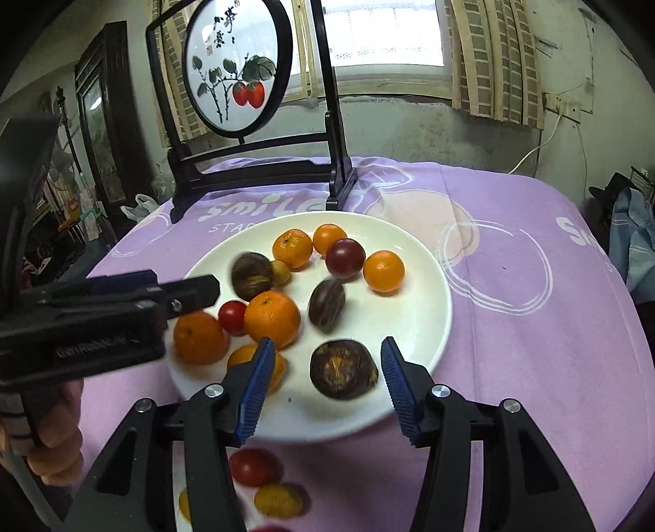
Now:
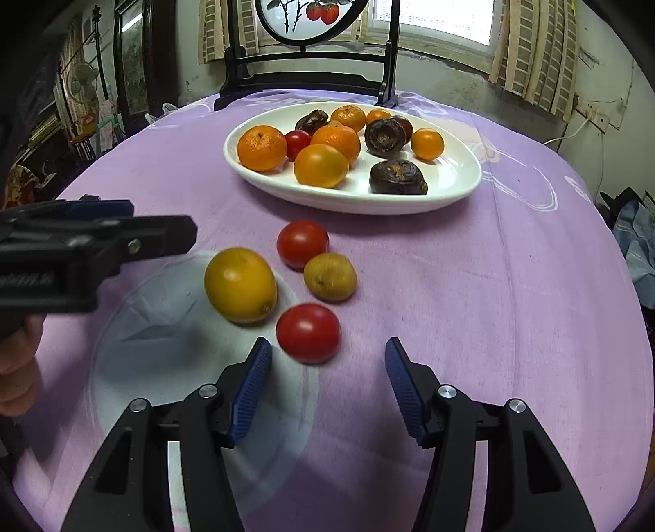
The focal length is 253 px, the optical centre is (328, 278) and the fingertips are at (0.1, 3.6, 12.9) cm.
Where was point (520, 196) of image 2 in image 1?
[504, 303]
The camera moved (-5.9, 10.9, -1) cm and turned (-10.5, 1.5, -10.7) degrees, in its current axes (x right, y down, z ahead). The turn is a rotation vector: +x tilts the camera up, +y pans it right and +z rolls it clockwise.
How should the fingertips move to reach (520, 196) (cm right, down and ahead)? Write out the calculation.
Same point in image 1: (504, 303)
Lens distortion: too large to triangulate
Estimated depth ≈ 21.5 cm
Right of the camera ≈ 21.7 cm
Down from the camera ≈ -9.3 cm
Offset = (right, down, depth) - fingertips = (21.7, -9.3, 21.5) - (0.1, 3.6, 12.9) = (21.6, -12.9, 8.6) cm
Would the fingertips close on that exact spot? no
